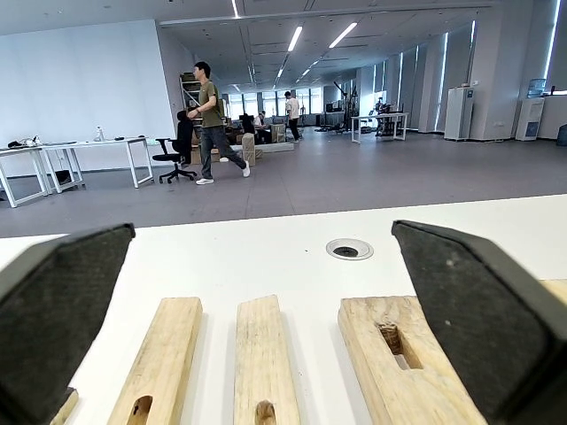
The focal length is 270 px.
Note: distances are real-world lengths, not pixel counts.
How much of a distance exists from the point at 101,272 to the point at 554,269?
42.3 centimetres

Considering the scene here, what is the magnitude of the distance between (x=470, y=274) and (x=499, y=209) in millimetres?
552

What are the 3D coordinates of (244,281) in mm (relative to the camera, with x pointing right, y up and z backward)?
(-45, -66, -312)

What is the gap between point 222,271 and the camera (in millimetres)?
335

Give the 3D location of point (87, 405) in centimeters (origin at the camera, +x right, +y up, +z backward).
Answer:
(-12.6, -11.8, -17.2)

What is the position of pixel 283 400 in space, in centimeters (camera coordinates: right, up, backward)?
(0.1, -9.9, -15.1)

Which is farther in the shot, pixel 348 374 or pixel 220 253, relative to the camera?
pixel 220 253

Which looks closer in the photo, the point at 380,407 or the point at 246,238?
the point at 380,407

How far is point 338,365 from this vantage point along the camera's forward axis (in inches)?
7.63

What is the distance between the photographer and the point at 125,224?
8.9cm

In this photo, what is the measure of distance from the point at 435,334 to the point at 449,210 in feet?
1.644

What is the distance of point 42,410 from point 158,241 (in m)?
0.408

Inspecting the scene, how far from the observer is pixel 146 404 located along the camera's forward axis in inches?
6.63

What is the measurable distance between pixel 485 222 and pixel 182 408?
48.6 centimetres

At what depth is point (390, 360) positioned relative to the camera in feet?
0.553

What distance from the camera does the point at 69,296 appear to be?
0.062 meters

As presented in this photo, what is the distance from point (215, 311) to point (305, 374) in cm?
11.1

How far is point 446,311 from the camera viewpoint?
6.8 cm

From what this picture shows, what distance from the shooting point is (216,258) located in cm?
36.6

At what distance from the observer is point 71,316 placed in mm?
63

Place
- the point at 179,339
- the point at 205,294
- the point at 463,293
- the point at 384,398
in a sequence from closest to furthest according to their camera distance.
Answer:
the point at 463,293
the point at 384,398
the point at 179,339
the point at 205,294

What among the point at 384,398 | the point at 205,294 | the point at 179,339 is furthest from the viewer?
the point at 205,294

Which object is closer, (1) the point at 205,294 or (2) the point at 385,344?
(2) the point at 385,344
